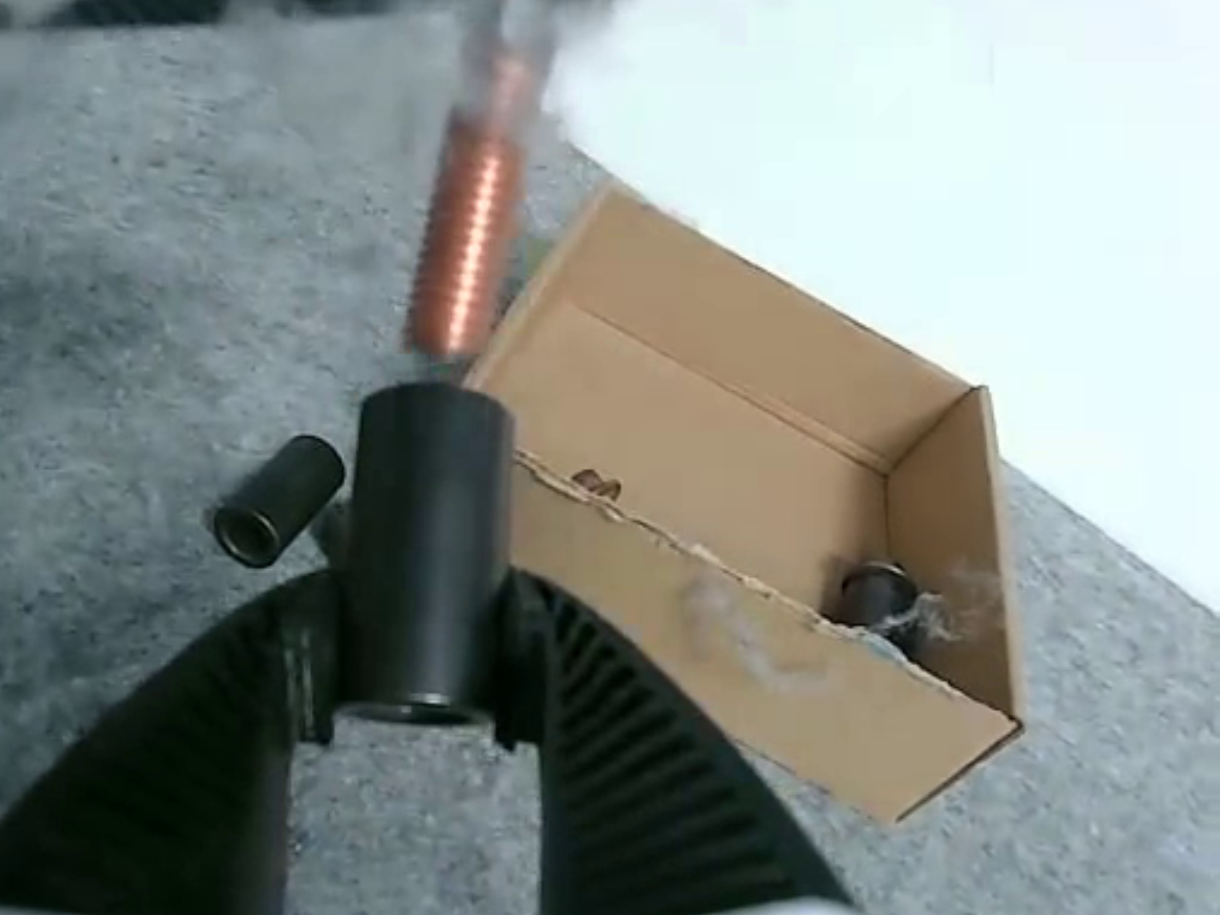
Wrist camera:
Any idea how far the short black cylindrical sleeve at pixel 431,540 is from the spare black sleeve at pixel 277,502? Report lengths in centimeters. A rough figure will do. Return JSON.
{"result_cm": 14}
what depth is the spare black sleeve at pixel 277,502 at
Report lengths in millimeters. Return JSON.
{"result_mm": 256}
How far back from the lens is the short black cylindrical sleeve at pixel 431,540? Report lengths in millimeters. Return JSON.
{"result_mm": 126}
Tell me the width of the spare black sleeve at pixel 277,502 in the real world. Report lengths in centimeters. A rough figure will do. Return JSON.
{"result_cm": 2}
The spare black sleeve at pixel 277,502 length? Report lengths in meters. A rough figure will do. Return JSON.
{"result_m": 0.04}
